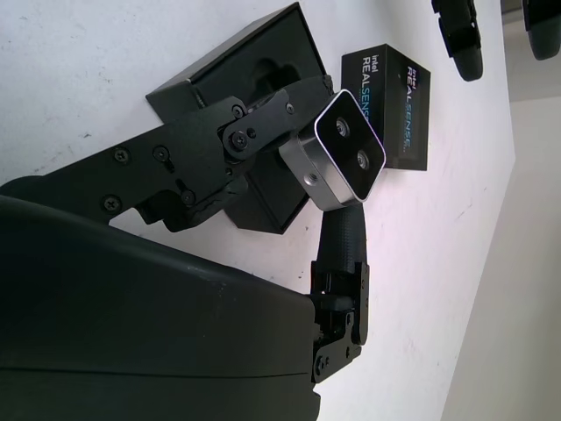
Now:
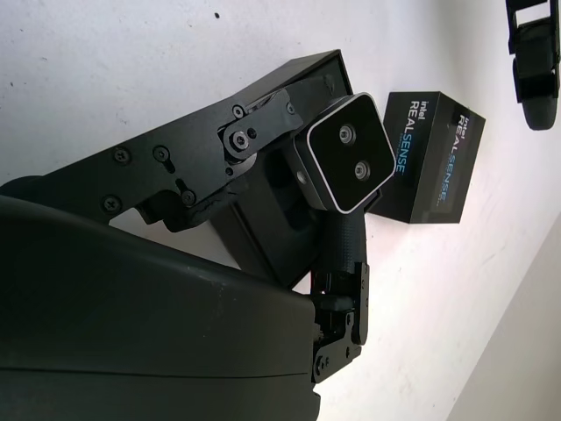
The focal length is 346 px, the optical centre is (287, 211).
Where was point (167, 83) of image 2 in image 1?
[142, 44]
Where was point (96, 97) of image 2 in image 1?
[78, 57]
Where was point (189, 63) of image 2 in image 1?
[160, 25]
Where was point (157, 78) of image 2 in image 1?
[132, 39]
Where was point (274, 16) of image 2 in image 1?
out of view
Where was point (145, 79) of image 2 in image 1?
[122, 40]
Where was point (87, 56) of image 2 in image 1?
[64, 17]
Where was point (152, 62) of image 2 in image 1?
[125, 24]
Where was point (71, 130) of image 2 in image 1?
[58, 88]
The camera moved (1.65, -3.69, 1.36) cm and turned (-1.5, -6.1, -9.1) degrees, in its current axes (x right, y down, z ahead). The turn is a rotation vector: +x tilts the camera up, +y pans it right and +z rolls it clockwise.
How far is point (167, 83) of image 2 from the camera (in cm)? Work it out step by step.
In image 1: (142, 44)
Lens distortion: small
Without the rotation = (142, 44) rotated by (1.5, 6.1, 9.1) degrees = (210, 21)
Parallax in y = 21 - 83 = -62 px
Pixels from centre = 21 - 211 = -190 px
Depth = (focal length * move down - pixels from centre * move ahead) / parallax = (346 * (-3.69) - (-190) * 1.36) / (-62) = (-1276.74 - (-258.4)) / (-62) = -1018.34 / (-62) = 16.4 cm
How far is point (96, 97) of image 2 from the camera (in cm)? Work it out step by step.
In image 1: (78, 57)
Lens distortion: small
Without the rotation = (78, 57) rotated by (1.5, 6.1, 9.1) degrees = (149, 27)
Parallax in y = 27 - 97 = -70 px
Pixels from centre = 27 - 211 = -184 px
Depth = (focal length * move down - pixels from centre * move ahead) / parallax = (346 * (-3.69) - (-184) * 1.36) / (-70) = (-1276.74 - (-250.24)) / (-70) = -1026.5 / (-70) = 14.7 cm
